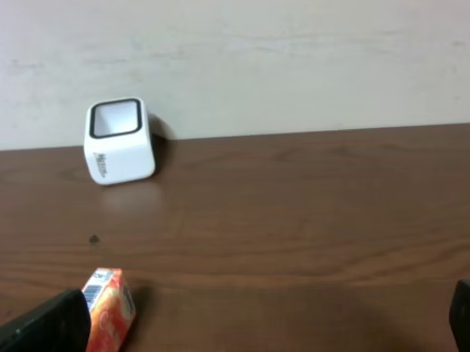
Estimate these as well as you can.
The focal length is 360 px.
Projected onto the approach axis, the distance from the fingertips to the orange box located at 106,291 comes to 12.9 cm.
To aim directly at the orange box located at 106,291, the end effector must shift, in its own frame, down.
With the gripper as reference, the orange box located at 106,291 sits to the left.
